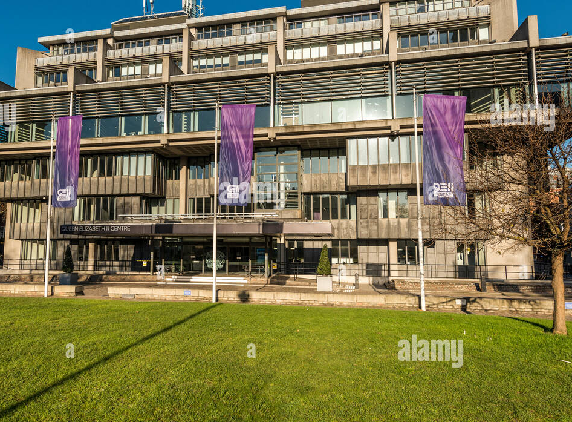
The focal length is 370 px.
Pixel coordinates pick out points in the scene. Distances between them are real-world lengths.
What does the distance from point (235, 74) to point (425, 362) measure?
32420mm

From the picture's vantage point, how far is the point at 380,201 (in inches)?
1330

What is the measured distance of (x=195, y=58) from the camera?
139 ft

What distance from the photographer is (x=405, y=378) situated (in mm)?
8032

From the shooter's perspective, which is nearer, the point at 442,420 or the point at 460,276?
the point at 442,420

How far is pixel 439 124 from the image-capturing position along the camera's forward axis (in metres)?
22.7

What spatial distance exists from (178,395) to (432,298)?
54.6 feet

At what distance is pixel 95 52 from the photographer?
43272 mm

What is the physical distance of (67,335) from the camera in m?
10.5

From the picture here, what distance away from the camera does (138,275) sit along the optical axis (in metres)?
34.4

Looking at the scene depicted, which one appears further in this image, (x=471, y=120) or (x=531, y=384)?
(x=471, y=120)

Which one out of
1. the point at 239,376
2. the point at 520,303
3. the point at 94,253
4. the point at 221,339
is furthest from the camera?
the point at 94,253

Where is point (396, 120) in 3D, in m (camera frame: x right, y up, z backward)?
(9.12, 7.54, -32.18)

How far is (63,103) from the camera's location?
37.9 m

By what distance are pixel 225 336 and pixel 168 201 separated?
94.7ft

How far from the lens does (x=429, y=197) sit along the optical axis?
2171cm

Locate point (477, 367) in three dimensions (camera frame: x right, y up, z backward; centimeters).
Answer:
(445, -368, -905)

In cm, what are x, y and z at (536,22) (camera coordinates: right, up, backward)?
(2021, 1526, -3270)

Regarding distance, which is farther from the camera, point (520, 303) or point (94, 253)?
point (94, 253)

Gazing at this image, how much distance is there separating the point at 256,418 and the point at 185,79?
1417 inches

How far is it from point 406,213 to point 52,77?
44180 millimetres

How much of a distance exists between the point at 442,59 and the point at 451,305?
2319cm

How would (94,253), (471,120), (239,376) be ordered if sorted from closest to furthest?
1. (239,376)
2. (471,120)
3. (94,253)
